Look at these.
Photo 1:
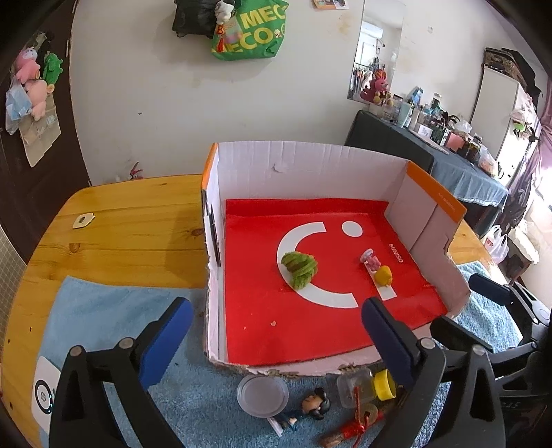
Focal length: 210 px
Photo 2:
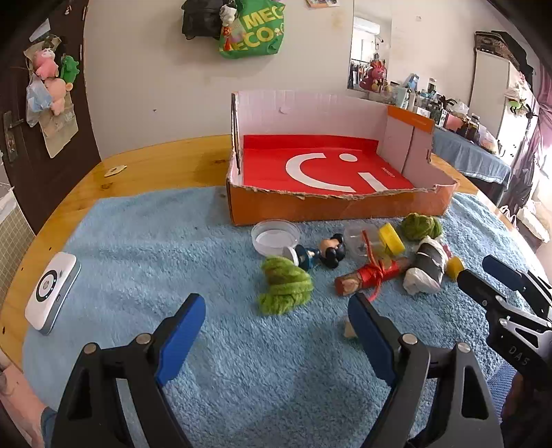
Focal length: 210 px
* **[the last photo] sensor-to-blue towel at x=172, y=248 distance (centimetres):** 17.9
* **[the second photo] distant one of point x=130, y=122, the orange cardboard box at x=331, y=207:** point x=130, y=122
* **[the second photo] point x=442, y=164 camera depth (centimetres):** 43.4
